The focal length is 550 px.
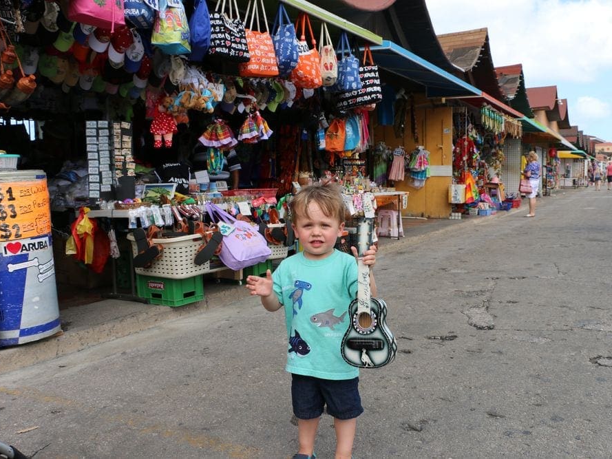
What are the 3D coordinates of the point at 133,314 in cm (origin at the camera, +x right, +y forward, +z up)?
(-160, 509, -78)

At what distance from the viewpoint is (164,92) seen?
604cm

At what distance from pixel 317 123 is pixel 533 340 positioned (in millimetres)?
5583

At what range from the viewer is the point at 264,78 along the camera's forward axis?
7022 mm

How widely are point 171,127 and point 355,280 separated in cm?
428

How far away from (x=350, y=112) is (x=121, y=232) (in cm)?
435

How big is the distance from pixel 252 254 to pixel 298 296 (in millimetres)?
3328

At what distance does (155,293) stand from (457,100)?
10447 mm

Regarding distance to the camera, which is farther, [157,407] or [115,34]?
[115,34]

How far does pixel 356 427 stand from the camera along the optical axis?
9.88ft

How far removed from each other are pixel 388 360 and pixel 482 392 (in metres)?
1.40

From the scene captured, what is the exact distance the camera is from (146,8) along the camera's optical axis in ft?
15.0

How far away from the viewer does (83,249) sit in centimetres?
518

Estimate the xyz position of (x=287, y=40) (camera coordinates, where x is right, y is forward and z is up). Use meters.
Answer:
(-0.21, 6.13, 2.12)

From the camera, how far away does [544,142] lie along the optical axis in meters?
30.9

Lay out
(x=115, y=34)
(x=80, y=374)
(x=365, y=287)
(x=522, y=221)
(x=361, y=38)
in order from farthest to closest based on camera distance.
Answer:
1. (x=522, y=221)
2. (x=361, y=38)
3. (x=115, y=34)
4. (x=80, y=374)
5. (x=365, y=287)

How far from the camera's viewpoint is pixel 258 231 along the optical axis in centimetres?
625

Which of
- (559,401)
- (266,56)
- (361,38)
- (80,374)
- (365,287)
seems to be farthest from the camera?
(361,38)

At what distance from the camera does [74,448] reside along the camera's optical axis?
2855 millimetres

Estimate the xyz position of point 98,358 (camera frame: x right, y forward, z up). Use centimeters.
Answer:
(-162, 429, -101)

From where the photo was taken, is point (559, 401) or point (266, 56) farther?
point (266, 56)

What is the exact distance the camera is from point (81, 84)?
5.80 metres

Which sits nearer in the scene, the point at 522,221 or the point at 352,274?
the point at 352,274
